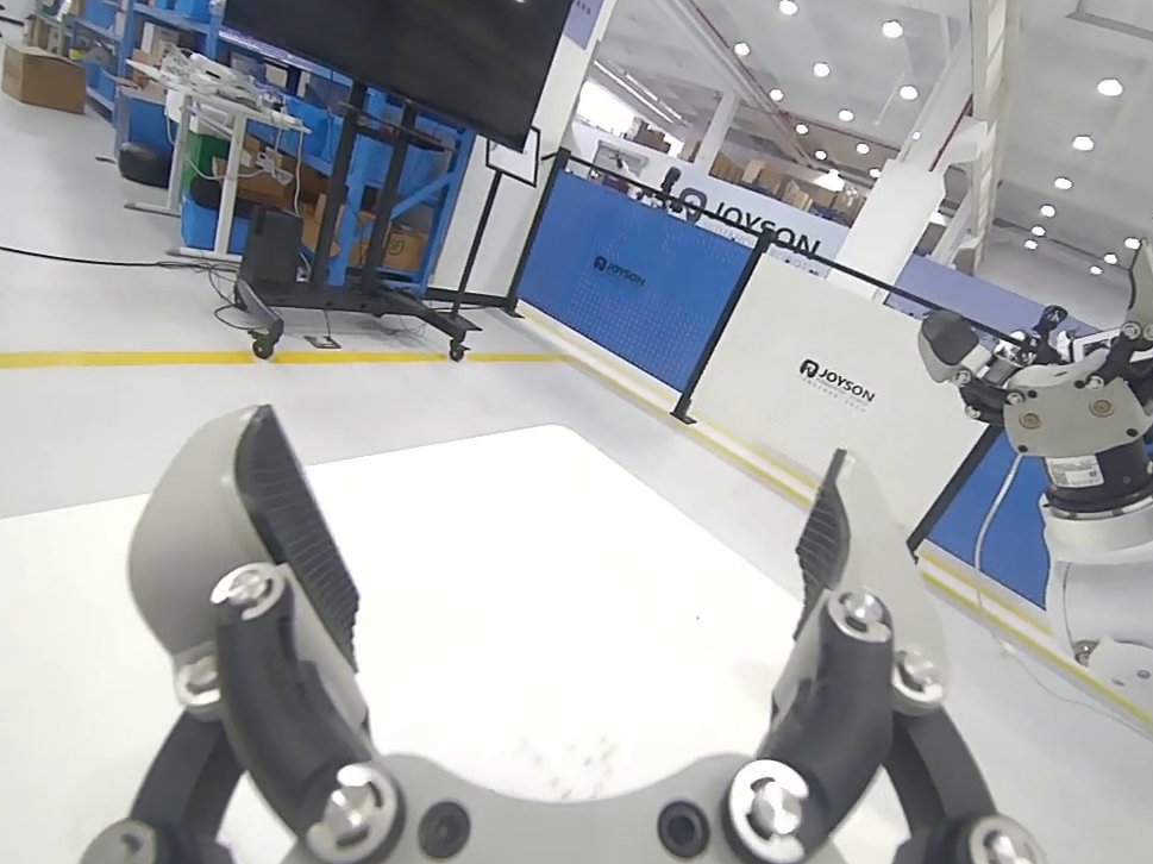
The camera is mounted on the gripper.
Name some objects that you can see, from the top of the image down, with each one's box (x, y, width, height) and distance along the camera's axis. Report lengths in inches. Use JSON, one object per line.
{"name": "cardboard box", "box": [1, 44, 85, 70], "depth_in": 147.1}
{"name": "black TV stand", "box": [234, 82, 244, 280], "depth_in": 104.2}
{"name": "cardboard box", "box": [214, 136, 113, 73], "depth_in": 104.4}
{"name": "blue barrier panel", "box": [519, 171, 231, 219], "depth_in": 131.2}
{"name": "blue plastic bin", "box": [181, 194, 68, 58], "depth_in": 102.8}
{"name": "white barrier panel", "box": [691, 261, 293, 269], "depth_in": 115.5}

